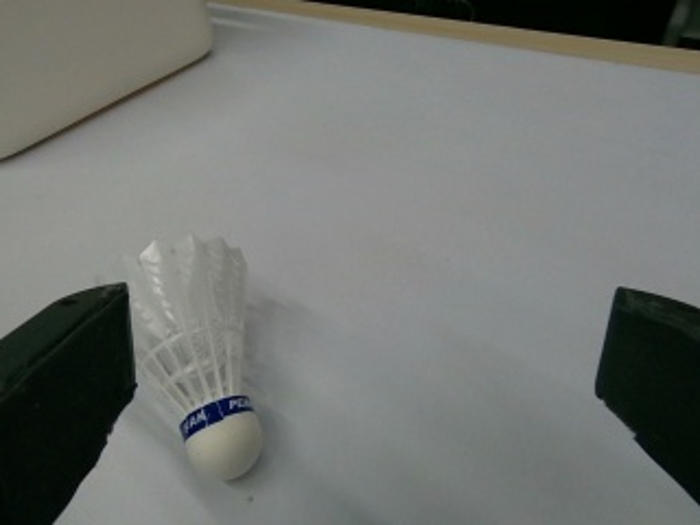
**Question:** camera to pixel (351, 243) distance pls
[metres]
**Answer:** 0.237 m

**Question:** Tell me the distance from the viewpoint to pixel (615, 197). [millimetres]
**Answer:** 242 mm

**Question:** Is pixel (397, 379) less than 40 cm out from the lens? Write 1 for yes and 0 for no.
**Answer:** 1

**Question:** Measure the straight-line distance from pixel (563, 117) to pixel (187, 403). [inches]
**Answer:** 10.8 in

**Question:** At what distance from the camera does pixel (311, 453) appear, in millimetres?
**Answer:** 164 mm

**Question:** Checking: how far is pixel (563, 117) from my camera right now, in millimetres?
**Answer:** 303 mm

